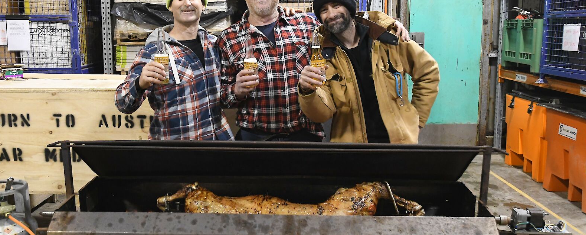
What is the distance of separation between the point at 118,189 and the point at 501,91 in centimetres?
544

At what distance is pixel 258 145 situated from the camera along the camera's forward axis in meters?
1.92

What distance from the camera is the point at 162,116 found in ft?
8.09

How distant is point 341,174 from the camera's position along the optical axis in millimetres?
2187

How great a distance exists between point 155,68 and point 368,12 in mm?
1232

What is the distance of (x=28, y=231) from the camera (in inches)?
82.8

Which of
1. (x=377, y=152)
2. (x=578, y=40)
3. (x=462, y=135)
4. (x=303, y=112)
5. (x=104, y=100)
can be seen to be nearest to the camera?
(x=377, y=152)

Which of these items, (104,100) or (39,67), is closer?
(104,100)

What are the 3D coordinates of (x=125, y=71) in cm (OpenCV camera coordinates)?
(-174, -47, 497)

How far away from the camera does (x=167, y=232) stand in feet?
5.58

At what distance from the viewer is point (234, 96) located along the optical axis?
256 centimetres

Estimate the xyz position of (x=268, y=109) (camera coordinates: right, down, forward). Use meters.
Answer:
(-0.14, -0.04, 2.66)

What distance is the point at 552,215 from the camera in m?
4.26

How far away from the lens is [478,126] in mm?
6507

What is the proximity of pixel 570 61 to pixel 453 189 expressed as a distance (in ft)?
11.0

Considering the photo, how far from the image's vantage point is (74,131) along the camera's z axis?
3.02 meters

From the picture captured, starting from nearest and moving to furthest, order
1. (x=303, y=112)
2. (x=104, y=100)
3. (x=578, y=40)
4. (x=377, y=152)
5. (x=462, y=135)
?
(x=377, y=152) → (x=303, y=112) → (x=104, y=100) → (x=578, y=40) → (x=462, y=135)

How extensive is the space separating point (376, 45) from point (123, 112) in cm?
151

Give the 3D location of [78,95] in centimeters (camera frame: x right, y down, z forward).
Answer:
(-133, -14, 298)

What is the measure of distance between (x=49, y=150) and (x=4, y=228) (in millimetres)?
998

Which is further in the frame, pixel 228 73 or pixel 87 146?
pixel 228 73

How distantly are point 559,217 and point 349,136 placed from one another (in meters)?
2.75

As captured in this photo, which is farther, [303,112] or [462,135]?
[462,135]
